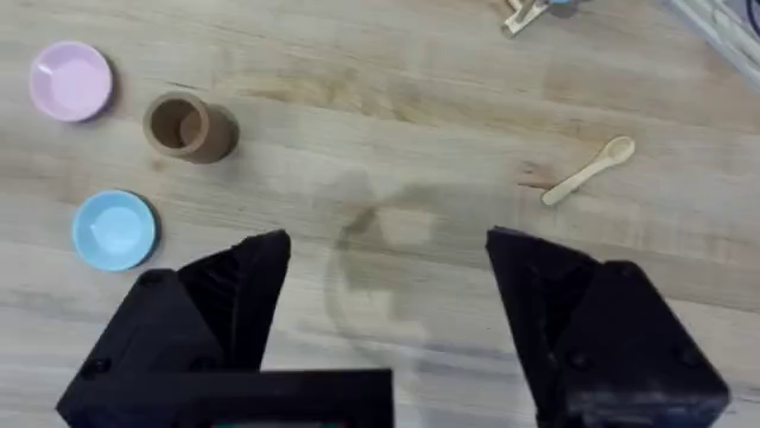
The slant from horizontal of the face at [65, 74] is 1 deg.
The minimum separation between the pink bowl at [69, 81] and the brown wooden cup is 7.2 cm.
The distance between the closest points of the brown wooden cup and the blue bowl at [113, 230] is 6.1 cm.
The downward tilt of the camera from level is 89 deg.
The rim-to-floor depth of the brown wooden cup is 4.5 cm.
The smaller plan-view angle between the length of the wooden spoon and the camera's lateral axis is 38 deg.
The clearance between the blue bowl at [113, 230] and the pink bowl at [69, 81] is 7.2 cm.
